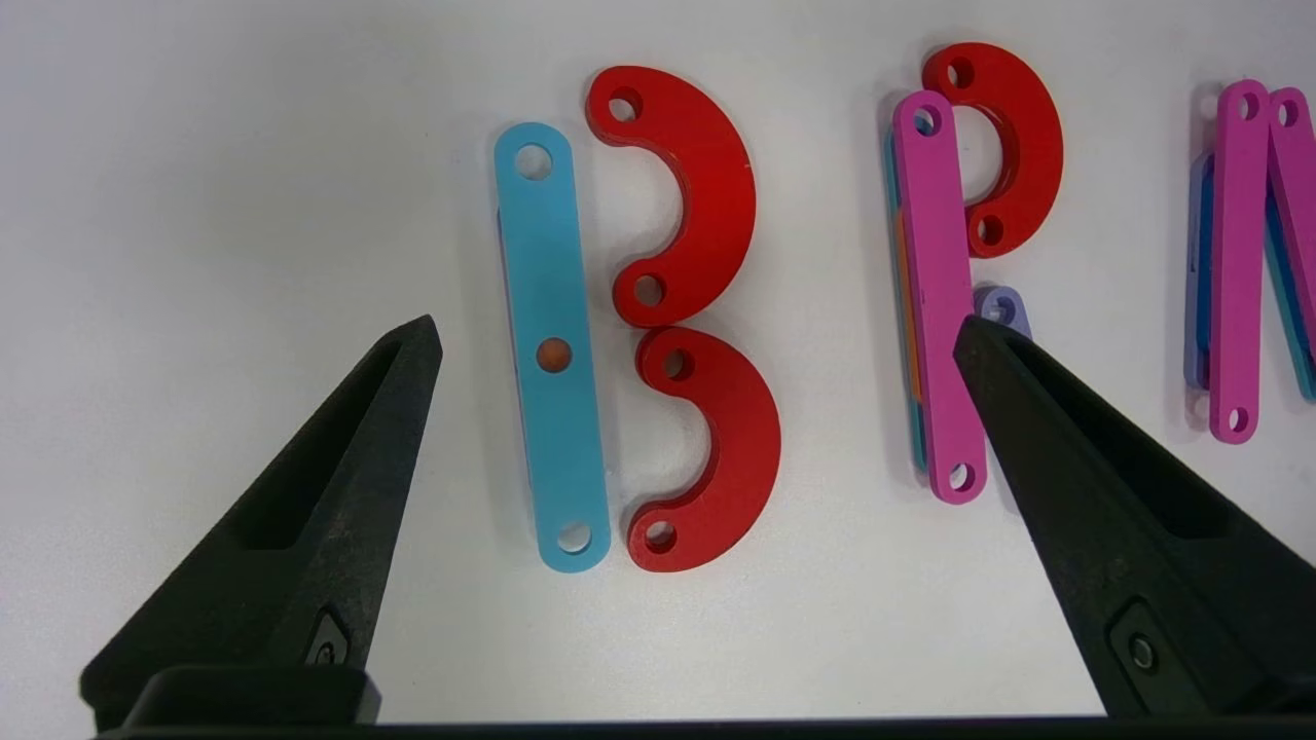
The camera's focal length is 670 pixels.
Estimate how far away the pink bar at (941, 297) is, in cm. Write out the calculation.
Actual span ≈ 13.0 cm
Edge pixels: (920, 92), (963, 503)
Span in the image = sqrt((963 - 920)^2 + (503 - 92)^2) = 413 px
Depth = focal length * actual span / span in the image = 670 * 13.0 / 413 = 21.1 cm
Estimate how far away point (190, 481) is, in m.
0.166
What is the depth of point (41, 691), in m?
0.161
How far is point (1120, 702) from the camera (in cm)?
8.0
